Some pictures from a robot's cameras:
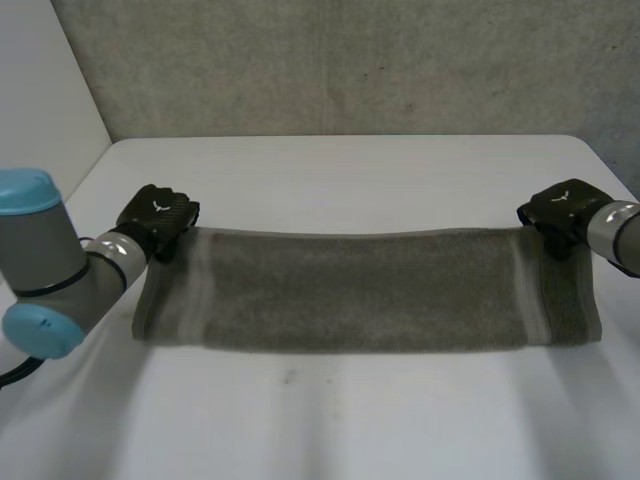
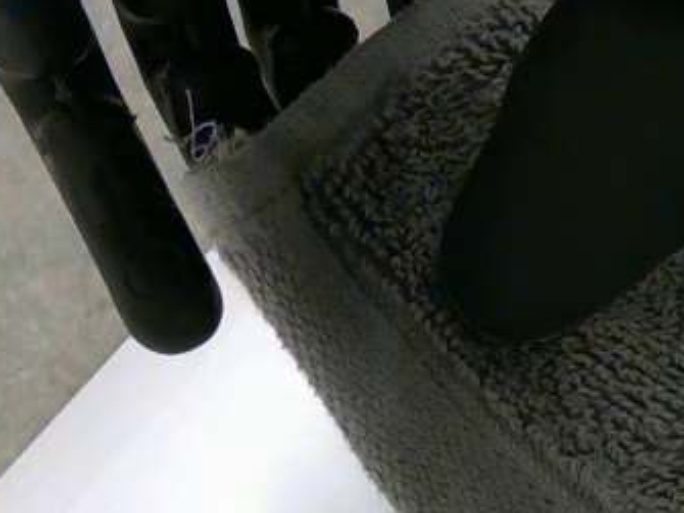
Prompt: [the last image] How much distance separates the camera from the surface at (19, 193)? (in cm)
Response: Approximately 56.2 cm.

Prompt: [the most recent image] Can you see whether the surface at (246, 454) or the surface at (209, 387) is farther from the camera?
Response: The surface at (209, 387).

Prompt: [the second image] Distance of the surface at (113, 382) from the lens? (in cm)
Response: Approximately 54.5 cm.

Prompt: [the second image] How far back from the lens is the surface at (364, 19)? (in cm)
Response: Approximately 65.0 cm.

